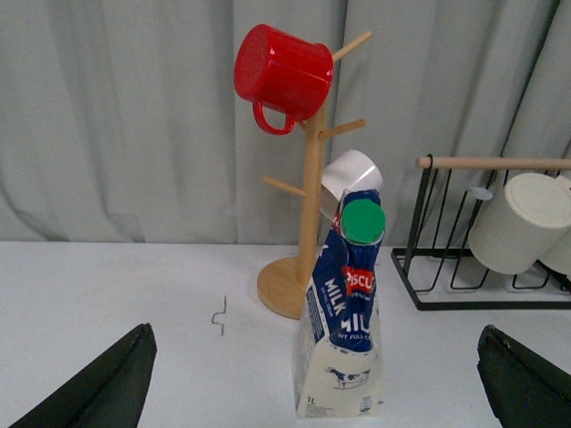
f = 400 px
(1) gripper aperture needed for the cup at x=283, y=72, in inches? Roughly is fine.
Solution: 3 inches
